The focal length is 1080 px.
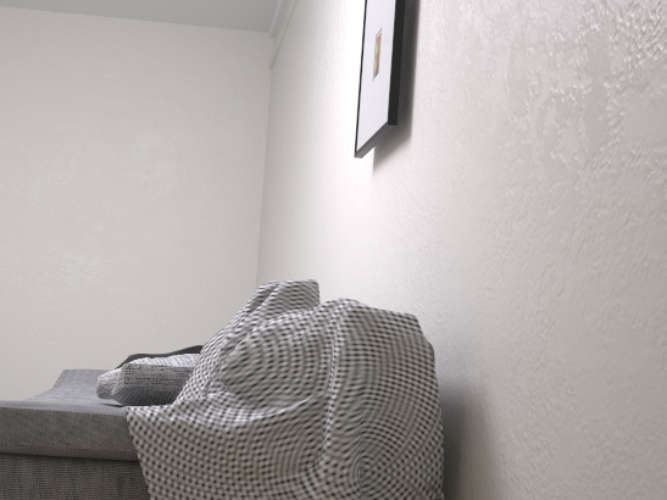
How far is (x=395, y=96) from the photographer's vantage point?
128 inches

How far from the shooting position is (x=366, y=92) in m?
3.68

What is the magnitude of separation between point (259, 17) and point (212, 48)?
20.6 inches

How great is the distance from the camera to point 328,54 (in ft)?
17.3

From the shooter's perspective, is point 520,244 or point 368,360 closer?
point 520,244

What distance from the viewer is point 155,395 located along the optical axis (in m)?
3.01

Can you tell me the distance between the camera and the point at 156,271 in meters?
8.44

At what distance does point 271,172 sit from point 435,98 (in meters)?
5.07

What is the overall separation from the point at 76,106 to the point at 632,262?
7.37m

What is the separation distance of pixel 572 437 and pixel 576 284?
25 cm

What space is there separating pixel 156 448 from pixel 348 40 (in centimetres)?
281

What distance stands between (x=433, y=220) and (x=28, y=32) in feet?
21.0

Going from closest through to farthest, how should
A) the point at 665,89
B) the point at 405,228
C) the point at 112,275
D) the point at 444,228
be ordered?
the point at 665,89 < the point at 444,228 < the point at 405,228 < the point at 112,275

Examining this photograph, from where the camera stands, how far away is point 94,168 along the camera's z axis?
8.43m

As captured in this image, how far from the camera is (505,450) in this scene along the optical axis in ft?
6.90

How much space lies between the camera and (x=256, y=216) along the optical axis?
28.2 ft

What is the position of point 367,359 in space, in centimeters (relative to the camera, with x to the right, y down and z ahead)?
(7, 24, 232)

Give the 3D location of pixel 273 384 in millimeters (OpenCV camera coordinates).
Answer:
(-130, 294, 2343)

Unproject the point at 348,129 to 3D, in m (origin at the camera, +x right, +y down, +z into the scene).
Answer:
(0.06, -0.49, 4.45)

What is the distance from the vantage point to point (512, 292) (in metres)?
2.15

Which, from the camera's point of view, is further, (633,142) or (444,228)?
(444,228)

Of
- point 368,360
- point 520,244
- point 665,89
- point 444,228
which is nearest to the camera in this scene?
point 665,89

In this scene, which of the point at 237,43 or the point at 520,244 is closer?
the point at 520,244
